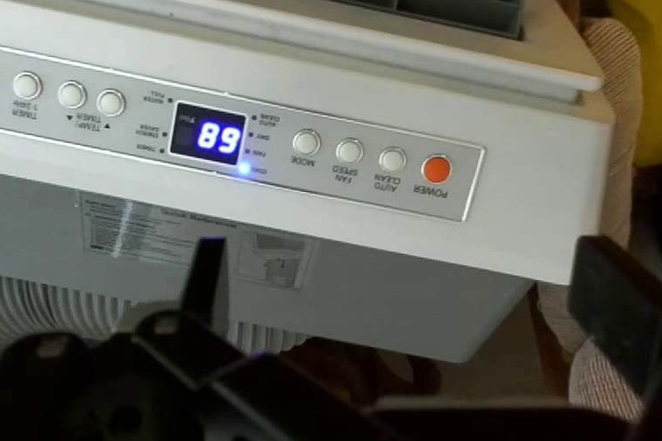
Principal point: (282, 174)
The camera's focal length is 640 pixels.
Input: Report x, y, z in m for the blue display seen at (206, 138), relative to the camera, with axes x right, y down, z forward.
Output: (-0.044, -0.022, 0.372)
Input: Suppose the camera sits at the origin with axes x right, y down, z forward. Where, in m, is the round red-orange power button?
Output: (0.089, -0.006, 0.373)
